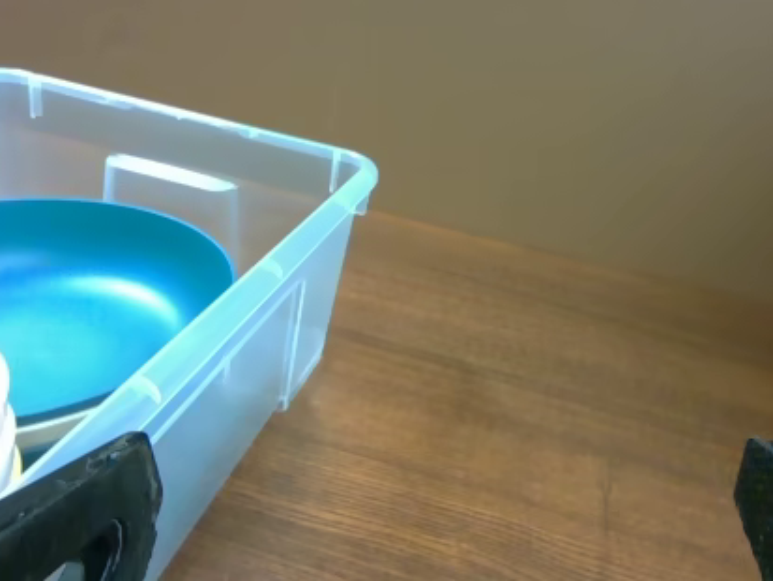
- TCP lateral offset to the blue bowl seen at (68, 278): 9.7 inches to the left
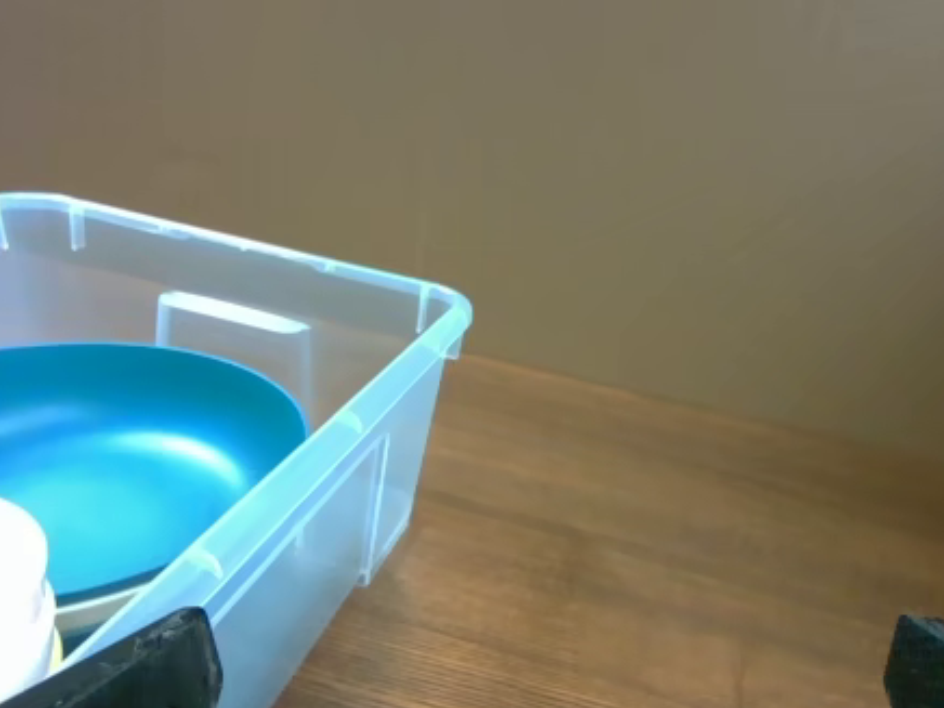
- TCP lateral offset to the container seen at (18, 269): 12.3 inches to the left
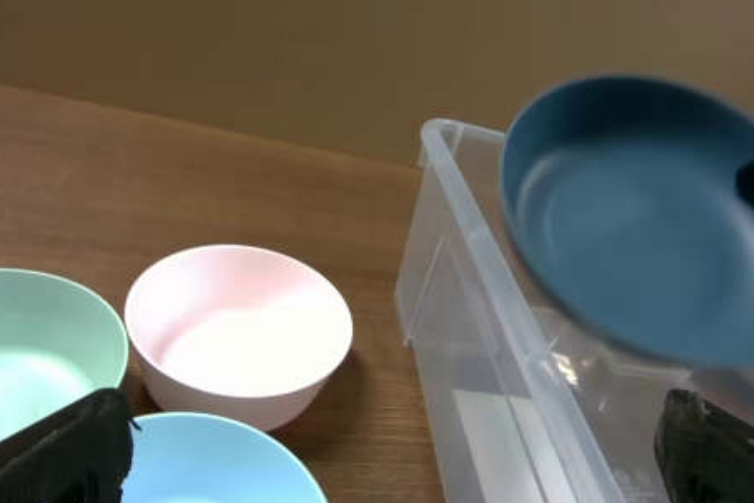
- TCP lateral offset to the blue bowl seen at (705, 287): 6.5 inches to the right
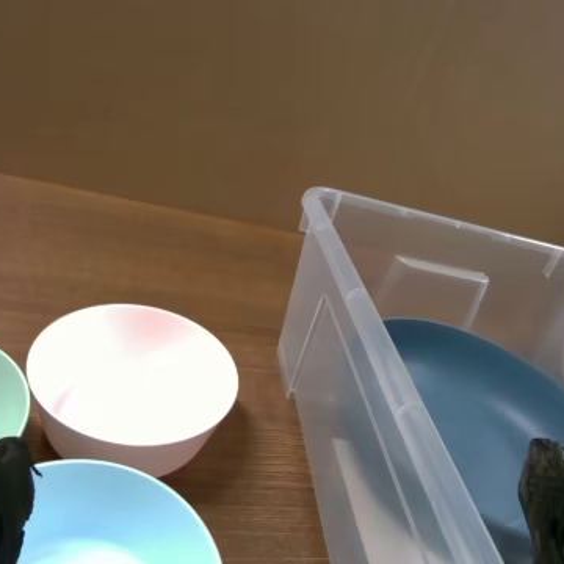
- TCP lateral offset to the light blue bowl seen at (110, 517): 3.1 inches to the left
